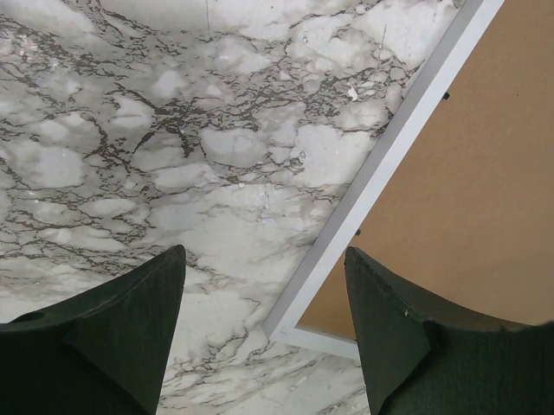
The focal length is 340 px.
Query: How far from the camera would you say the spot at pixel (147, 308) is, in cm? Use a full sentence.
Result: The spot at pixel (147, 308) is at a depth of 10.6 centimeters.
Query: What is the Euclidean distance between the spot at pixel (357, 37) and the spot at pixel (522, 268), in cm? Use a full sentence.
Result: The spot at pixel (357, 37) and the spot at pixel (522, 268) sit about 33.2 centimeters from each other.
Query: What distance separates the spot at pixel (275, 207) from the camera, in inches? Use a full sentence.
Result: From the lens, the spot at pixel (275, 207) is about 8.9 inches away.
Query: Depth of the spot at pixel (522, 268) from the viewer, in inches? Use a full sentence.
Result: From the viewpoint of this photo, the spot at pixel (522, 268) is 14.9 inches away.
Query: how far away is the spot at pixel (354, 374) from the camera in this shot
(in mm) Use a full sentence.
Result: From the viewpoint of this photo, the spot at pixel (354, 374) is 333 millimeters away.
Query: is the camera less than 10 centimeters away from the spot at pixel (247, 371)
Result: No.
